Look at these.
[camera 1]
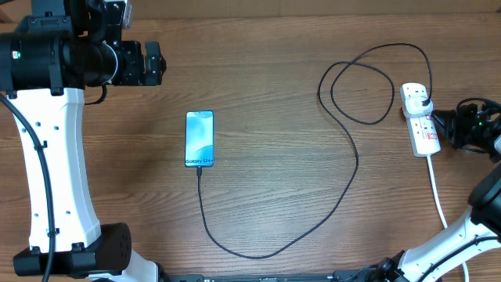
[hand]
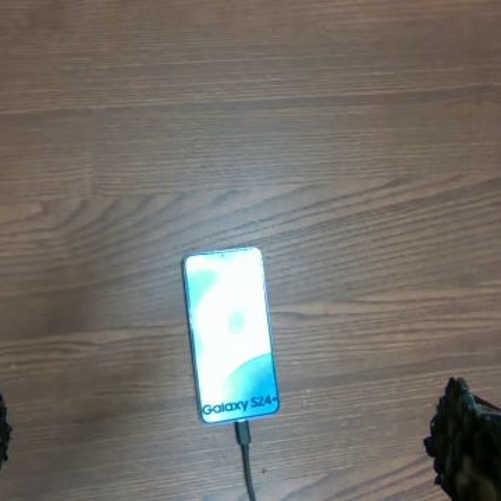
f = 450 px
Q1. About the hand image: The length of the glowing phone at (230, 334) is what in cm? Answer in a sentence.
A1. The longest side of the glowing phone at (230, 334) is approximately 15.6 centimetres.

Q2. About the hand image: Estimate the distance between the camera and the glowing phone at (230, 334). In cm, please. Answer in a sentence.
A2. From the lens, the glowing phone at (230, 334) is about 42.5 centimetres away.

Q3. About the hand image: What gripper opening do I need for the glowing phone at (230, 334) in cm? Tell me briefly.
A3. The glowing phone at (230, 334) is approximately 7.4 centimetres in width.

